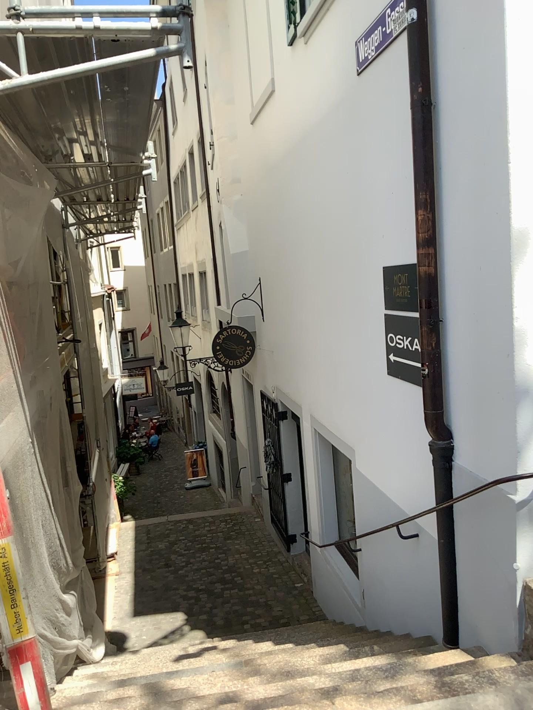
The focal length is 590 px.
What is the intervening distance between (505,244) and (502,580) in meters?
1.49

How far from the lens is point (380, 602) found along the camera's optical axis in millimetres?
4449

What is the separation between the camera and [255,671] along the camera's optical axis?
10.8ft

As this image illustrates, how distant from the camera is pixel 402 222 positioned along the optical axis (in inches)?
135

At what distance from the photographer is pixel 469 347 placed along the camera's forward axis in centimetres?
281

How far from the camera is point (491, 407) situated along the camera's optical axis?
8.77ft

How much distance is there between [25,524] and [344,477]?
2814 mm

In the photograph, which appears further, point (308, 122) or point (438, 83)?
point (308, 122)

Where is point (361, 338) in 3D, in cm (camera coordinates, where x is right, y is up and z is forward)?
(67, 10, 424)

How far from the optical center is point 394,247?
3.54 metres

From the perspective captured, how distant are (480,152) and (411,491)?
2.09 meters

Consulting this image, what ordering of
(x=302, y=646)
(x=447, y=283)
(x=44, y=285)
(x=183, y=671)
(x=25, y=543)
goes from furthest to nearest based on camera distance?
(x=44, y=285), (x=302, y=646), (x=183, y=671), (x=447, y=283), (x=25, y=543)

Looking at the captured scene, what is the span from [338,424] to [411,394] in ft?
4.61

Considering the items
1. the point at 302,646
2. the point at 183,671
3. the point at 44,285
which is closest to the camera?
the point at 183,671

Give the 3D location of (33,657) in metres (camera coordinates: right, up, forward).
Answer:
(-1.08, -1.40, 2.73)

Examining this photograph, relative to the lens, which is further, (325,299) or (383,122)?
(325,299)

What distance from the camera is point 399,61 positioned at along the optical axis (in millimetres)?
3381

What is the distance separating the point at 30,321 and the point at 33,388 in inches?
17.8

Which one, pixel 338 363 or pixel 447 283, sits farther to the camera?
pixel 338 363

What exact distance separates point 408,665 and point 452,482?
91cm

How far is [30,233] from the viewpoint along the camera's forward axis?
3.88 m

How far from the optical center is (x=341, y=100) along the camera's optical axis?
13.6 ft

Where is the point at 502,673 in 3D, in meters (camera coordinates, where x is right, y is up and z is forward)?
(0.90, -1.23, 2.26)
